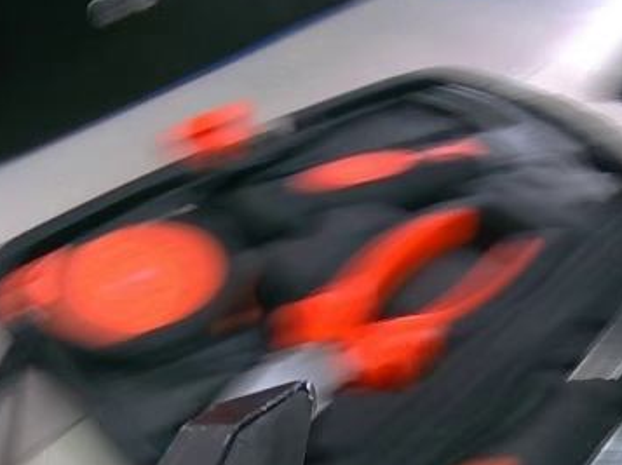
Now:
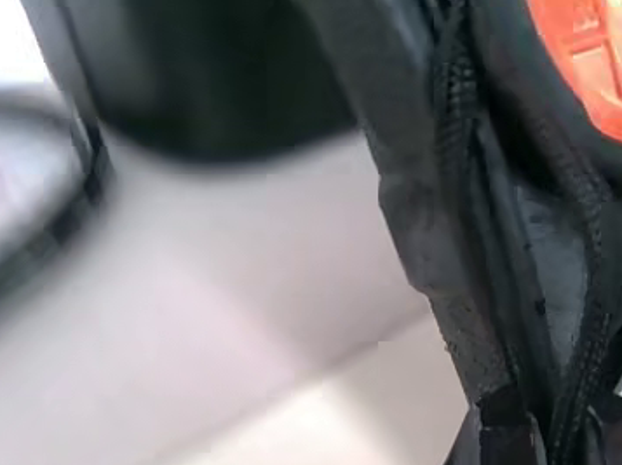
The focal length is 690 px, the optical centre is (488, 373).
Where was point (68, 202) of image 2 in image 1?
out of view
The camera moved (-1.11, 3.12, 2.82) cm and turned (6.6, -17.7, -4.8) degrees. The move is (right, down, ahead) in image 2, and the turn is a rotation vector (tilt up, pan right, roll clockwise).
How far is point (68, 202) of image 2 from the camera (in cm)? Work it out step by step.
Same point in image 1: out of view, so can't triangulate
Estimated depth ≈ 28.8 cm
